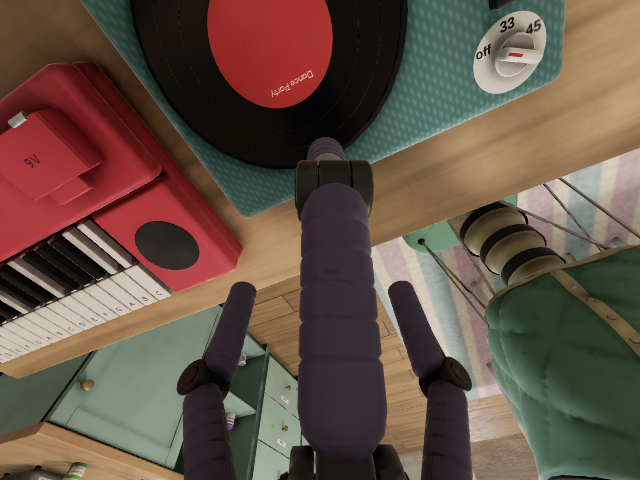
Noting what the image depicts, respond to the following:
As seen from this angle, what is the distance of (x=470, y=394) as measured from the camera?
7.486 ft

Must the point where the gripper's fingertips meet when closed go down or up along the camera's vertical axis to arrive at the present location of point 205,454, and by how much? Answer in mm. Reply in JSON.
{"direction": "down", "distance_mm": 53}

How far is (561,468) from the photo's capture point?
0.340 metres

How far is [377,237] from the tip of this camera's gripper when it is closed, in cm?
26.9

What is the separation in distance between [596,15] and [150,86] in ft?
1.310

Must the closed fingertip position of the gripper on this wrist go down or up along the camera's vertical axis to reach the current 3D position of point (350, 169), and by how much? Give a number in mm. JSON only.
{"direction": "up", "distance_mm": 24}

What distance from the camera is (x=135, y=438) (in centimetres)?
85.9

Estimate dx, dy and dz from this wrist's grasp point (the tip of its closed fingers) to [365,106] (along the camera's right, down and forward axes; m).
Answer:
(0.034, -0.113, 0.079)

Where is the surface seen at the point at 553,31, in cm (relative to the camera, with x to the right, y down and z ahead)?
(17.5, -15.6, 20.3)

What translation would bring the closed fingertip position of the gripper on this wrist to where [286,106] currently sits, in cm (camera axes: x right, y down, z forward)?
(-2.7, -11.2, 7.8)

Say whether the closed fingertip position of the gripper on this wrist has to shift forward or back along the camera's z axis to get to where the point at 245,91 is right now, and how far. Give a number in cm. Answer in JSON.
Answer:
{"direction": "forward", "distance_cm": 7.1}

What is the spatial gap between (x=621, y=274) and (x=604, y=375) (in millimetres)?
165

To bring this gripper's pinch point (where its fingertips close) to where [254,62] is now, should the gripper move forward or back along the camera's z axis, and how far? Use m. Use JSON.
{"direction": "forward", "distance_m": 0.061}

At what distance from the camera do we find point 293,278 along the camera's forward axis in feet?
4.810

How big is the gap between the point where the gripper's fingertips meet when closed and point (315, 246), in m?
0.083

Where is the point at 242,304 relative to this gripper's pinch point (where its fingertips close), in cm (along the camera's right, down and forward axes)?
(-3.9, 2.2, 0.1)

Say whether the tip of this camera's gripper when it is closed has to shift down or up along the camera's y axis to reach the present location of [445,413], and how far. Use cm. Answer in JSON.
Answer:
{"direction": "down", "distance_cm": 4.9}

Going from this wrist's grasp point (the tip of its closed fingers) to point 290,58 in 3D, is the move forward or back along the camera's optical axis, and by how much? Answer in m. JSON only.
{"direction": "forward", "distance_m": 0.060}

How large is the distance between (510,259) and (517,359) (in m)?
0.302

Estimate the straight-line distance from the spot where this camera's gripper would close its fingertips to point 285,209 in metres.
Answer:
0.237
